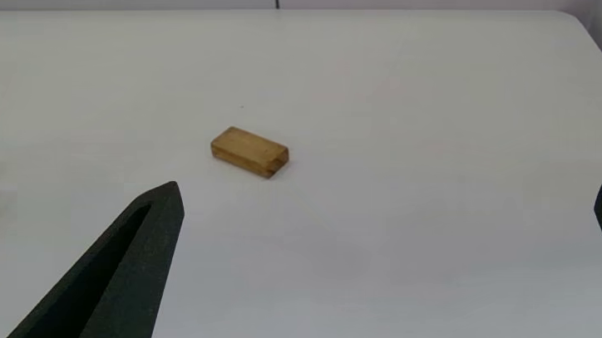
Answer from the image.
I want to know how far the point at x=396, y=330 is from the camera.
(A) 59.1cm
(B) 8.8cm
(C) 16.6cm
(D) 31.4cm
(D)
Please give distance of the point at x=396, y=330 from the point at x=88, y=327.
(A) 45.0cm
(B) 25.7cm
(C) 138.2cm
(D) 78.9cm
(B)
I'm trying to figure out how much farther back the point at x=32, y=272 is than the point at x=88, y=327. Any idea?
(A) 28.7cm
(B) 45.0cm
(A)
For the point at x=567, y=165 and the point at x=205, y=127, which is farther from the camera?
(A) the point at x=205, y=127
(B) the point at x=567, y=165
(A)
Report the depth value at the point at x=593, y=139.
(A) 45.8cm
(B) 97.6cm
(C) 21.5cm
(A)
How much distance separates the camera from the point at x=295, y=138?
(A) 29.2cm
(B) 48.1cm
(B)
